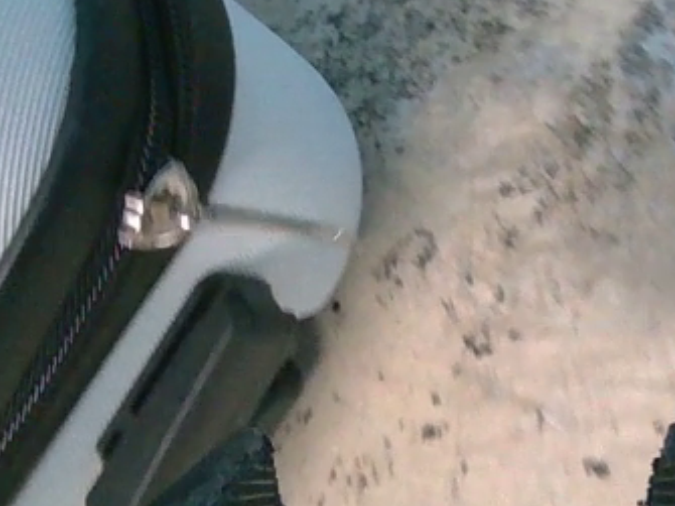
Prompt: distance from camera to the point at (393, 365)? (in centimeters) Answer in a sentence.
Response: Seen from the camera, the point at (393, 365) lies at a depth of 21.7cm.

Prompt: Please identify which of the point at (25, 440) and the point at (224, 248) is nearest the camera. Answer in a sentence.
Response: Looking at the point at (25, 440) and the point at (224, 248), the camera sits closer to the point at (25, 440).

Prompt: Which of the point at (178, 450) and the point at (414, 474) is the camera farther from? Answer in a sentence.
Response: For the point at (178, 450) versus the point at (414, 474), the deeper object is the point at (414, 474).

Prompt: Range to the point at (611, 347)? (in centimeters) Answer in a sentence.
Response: The z-distance from the camera to the point at (611, 347) is 18.7cm.

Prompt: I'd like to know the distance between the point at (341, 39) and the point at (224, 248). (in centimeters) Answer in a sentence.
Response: distance from the point at (341, 39) to the point at (224, 248) is roughly 11.4cm

